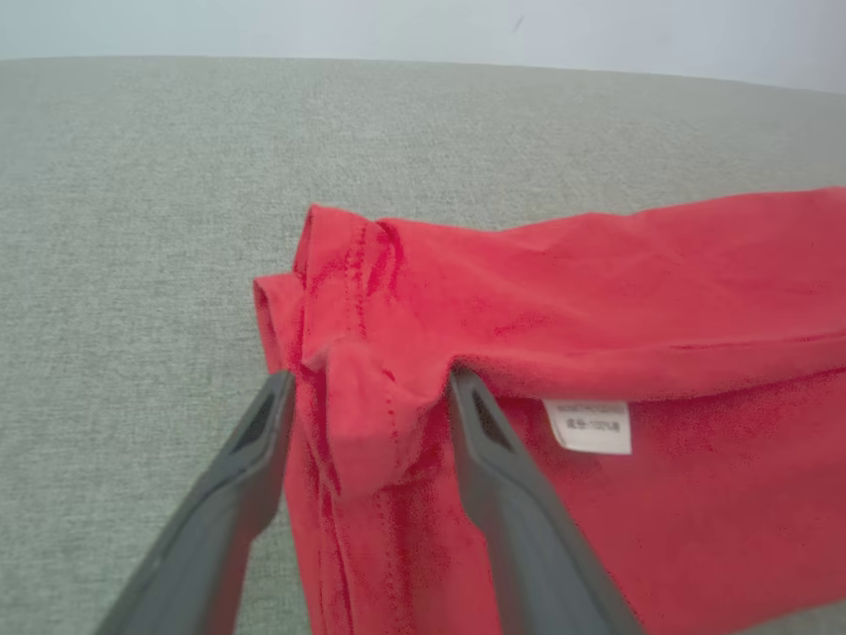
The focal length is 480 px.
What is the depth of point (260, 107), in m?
0.269
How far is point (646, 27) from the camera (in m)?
0.541
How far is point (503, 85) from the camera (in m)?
0.316
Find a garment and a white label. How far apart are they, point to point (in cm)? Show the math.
Garment: pixel (773, 500), depth ≈ 14.6 cm
White label: pixel (587, 421), depth ≈ 14.3 cm
Offset across the image ≈ 6.6 cm
Depth offset = 14.6 - 14.3 = 0.3 cm
Straight-line distance = √(offset across the image² + depth offset²) = √(6.6² + 0.3²) = 6.6 cm
